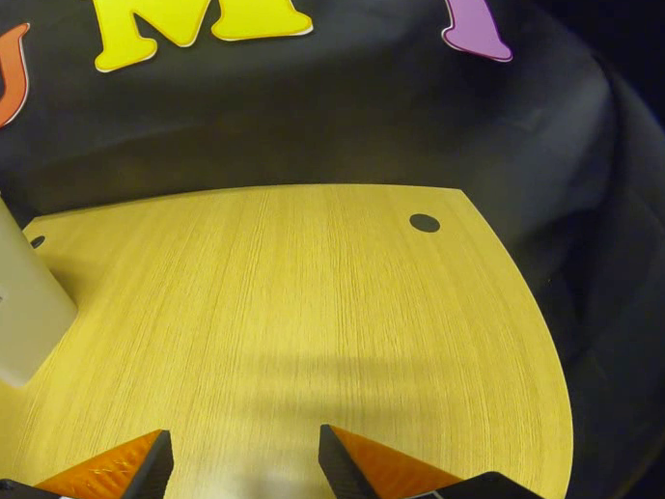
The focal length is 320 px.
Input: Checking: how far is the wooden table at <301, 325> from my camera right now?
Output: Somewhere near 35.2 cm.
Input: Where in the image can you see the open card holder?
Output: I can't find the open card holder in this picture.
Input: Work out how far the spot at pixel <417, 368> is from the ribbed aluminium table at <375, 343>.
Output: No ribbed aluminium table in view, so I can't say.
